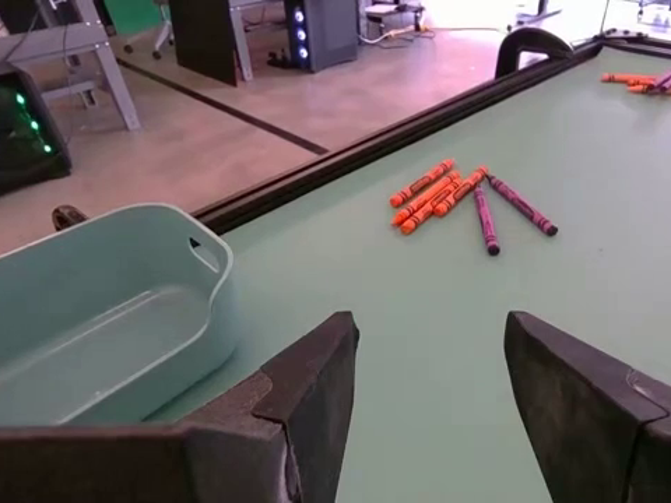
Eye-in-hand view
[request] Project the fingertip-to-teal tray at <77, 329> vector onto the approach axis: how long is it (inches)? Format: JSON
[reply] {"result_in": 5.5}
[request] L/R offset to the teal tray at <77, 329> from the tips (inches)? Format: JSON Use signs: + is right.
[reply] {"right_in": -7.7}
